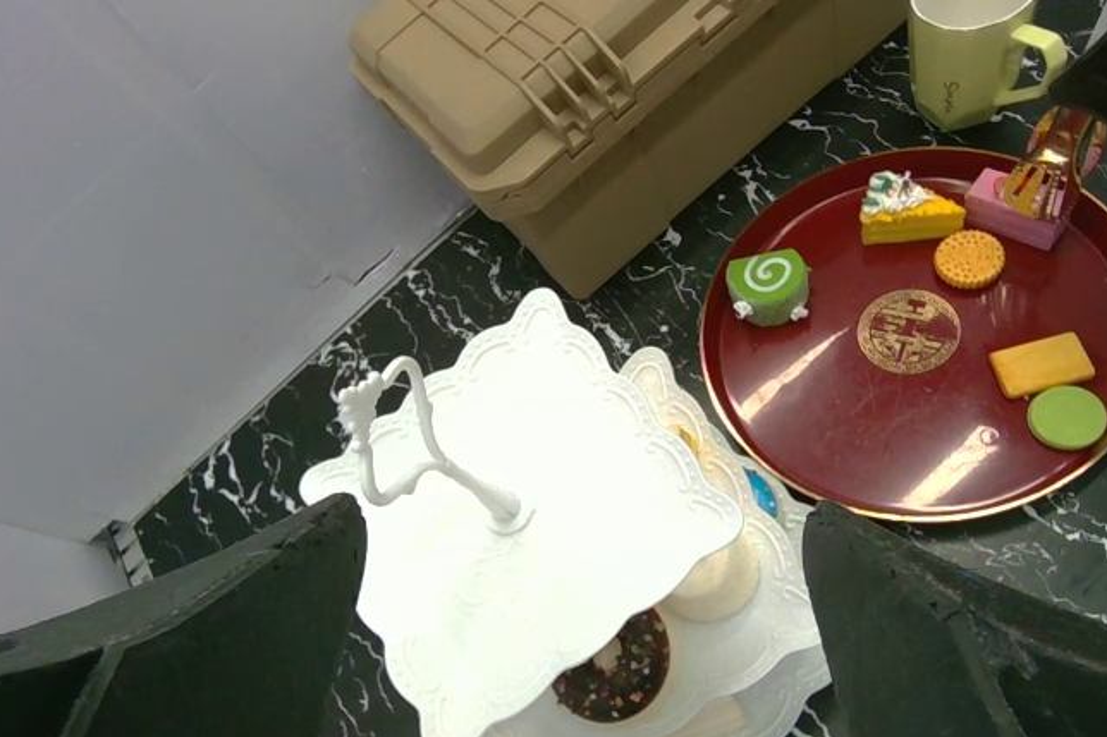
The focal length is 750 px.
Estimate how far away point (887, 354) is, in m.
0.54
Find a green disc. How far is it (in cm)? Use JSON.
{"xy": [1064, 411], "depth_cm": 48.1}
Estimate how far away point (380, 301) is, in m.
0.75
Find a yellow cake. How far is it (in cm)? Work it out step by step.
Pixel: (908, 213)
Opposite edges: (862, 208), (963, 208)
Apparent size = 963 - 862 = 101 px
True size ~ 7.1 cm
Depth = focal length * true size / apparent size = 750 * 7.1 / 101 = 52.7 cm
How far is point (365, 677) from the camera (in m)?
0.59
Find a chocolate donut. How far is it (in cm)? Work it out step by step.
Pixel: (609, 688)
Opposite edges: (574, 714), (668, 638)
Apparent size = sqrt((668 - 574)**2 + (714 - 638)**2) = 121 px
True size ~ 5.9 cm
Depth = focal length * true size / apparent size = 750 * 5.9 / 121 = 36.6 cm
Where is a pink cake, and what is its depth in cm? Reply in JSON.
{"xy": [994, 215], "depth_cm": 53.8}
